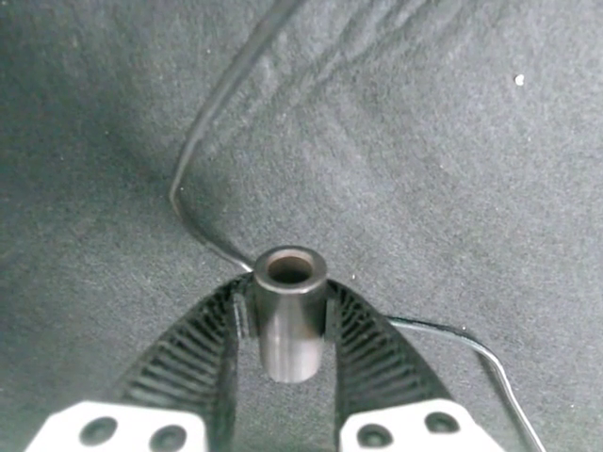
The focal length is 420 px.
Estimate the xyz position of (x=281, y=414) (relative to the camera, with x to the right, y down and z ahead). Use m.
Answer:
(-0.016, 0.098, 0.222)

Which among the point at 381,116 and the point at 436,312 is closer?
the point at 381,116

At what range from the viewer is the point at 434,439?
72 mm

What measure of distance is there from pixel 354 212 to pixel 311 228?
18 millimetres

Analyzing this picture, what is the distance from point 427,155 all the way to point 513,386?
0.438 feet

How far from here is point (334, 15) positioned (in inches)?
5.14

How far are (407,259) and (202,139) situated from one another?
0.093 metres

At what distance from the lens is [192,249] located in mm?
173

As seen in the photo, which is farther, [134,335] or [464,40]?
[134,335]

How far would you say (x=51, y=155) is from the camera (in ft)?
0.505

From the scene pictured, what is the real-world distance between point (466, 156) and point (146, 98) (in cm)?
11.3

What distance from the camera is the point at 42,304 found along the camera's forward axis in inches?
7.42

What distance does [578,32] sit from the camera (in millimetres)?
130

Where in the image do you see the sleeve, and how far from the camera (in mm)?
(286, 340), 121 mm

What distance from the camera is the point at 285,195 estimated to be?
0.529 ft

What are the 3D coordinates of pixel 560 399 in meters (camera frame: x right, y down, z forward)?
(0.125, 0.088, 0.215)

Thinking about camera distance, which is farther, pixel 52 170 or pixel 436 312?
pixel 436 312

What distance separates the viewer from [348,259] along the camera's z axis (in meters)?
0.175
